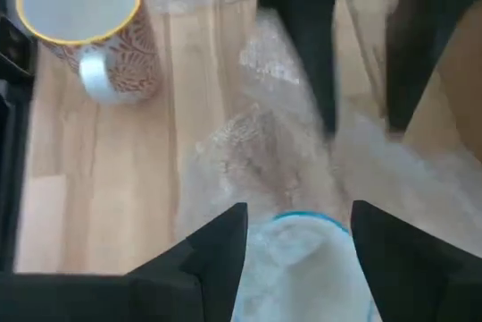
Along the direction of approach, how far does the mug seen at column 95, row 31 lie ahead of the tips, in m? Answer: Looks like 0.129 m.
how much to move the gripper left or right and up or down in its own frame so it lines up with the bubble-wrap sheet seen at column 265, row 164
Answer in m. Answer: Move the gripper 0.017 m left and 0.047 m down.
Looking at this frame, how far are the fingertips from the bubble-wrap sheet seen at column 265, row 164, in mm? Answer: 180 mm.
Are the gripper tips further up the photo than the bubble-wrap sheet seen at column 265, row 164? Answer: No.
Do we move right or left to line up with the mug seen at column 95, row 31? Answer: Left, that's it.
